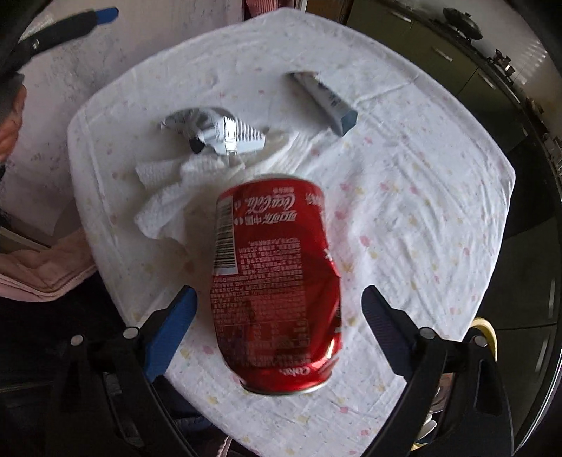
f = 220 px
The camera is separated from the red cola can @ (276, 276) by 3.8 in.
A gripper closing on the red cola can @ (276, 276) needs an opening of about 2.4 in.
